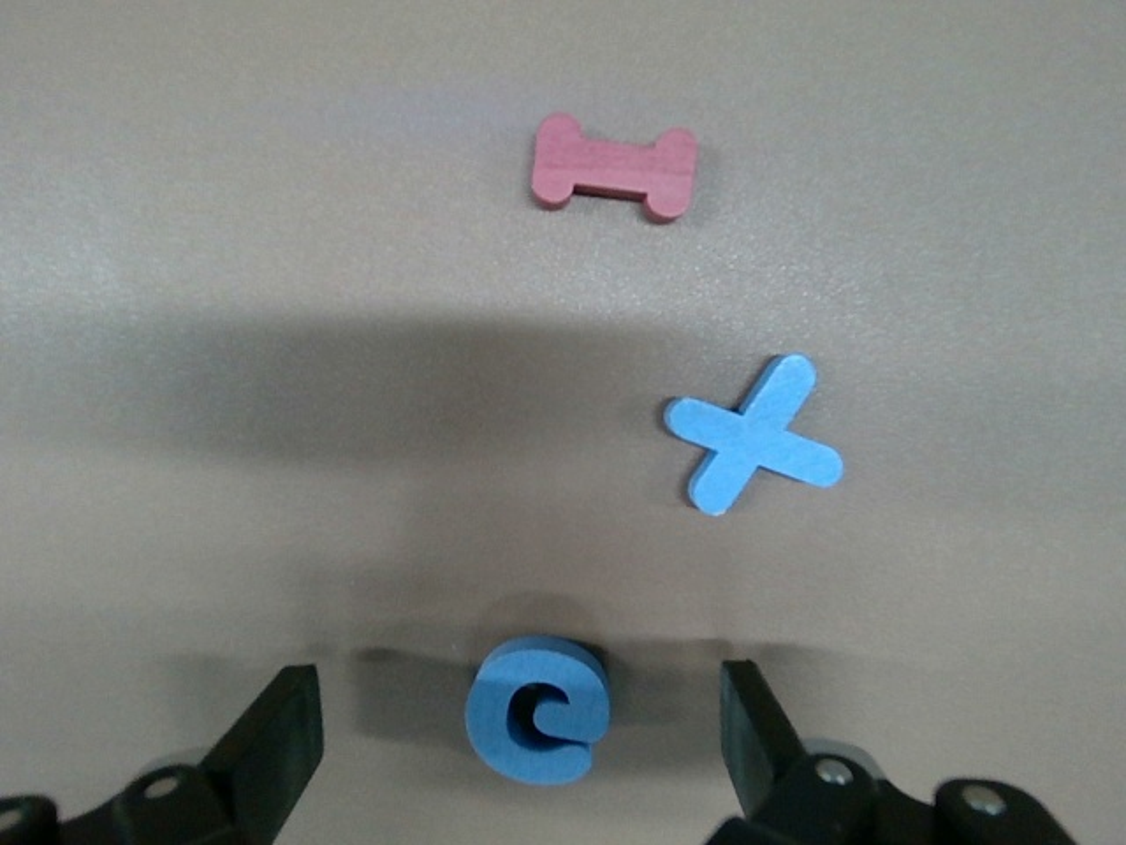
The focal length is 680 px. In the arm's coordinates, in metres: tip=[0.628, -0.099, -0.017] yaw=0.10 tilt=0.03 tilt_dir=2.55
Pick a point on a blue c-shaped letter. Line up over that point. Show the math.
Blue c-shaped letter: pixel (541, 708)
Where the gripper would land: (522, 673)
Gap right in the image: about 0.005 m
Gap up in the image: about 0.000 m
Image right, in the arm's axes = (cos(yaw), sin(yaw)) = (cos(0.10), sin(0.10)) = (0.995, 0.100)
Image up, in the arm's axes = (-sin(yaw), cos(yaw)) = (-0.100, 0.995)
Move = gap right * image right + gap up * image up = 0.005 * (0.995, 0.100) + 0.000 * (-0.100, 0.995) = (0.005, 0.001) m
New position = tip + move = (0.628, -0.099) + (0.005, 0.001) = (0.633, -0.098) m
Distance to move = sqrt(0.005^2 + 0.001^2) = 0.005 m
Lined up before the move (within 0.02 m)? 0.005 < 0.02, so yes
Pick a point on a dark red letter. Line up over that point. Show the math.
Dark red letter: pixel (616, 164)
Where the gripper would land: (522, 673)
Gap right in the image: about 0.021 m
Gap up in the image: about 0.113 m
Image right, in the arm's axes = (cos(yaw), sin(yaw)) = (cos(0.10), sin(0.10)) = (0.995, 0.100)
Image up, in the arm's axes = (-sin(yaw), cos(yaw)) = (-0.100, 0.995)
Move = gap right * image right + gap up * image up = 0.021 * (0.995, 0.100) + 0.113 * (-0.100, 0.995) = (0.010, 0.115) m
New position = tip + move = (0.628, -0.099) + (0.010, 0.115) = (0.638, 0.016) m
Distance to move = sqrt(0.010^2 + 0.115^2) = 0.115 m
Lined up before the move (within 0.02 m)? 0.115 >= 0.02, so no
